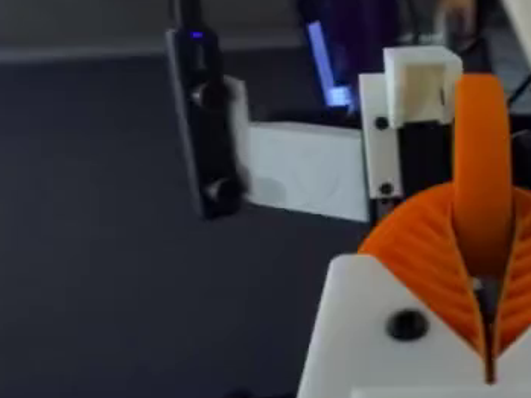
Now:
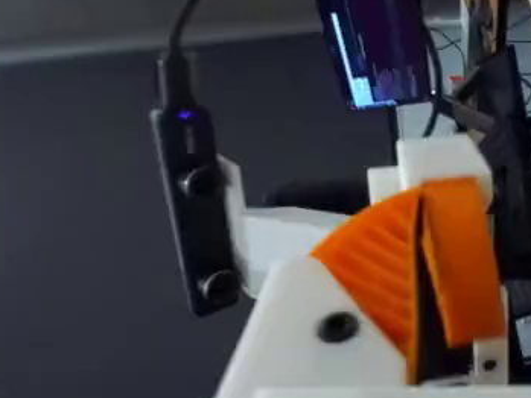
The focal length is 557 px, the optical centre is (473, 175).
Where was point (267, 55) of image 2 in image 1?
[245, 65]
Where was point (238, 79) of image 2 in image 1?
hidden
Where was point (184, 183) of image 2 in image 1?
[197, 95]
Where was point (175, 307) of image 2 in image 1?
[144, 312]
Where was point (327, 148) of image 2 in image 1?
hidden
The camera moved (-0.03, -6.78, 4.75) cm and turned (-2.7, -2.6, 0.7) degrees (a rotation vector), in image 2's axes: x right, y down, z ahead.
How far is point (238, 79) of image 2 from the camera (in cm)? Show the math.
Match in image 1: hidden, so can't triangulate
Estimated depth ≈ 241.9 cm
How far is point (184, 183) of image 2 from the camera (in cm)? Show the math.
Match in image 1: (197, 95)
Lens distortion: small
With the camera's turn undone = (197, 95) rotated by (2.7, 2.6, -0.7) degrees = (225, 73)
Parallax in y = 73 - 183 = -110 px
Pixels from centre = 73 - 175 = -102 px
Depth = (focal length × move down - pixels from centre × move ahead) / parallax = (557 × (-6.78) - (-102) × 4.75) / (-110) = (-3776.46 - (-484.5)) / (-110) = -3291.96 / (-110) = 29.9 cm
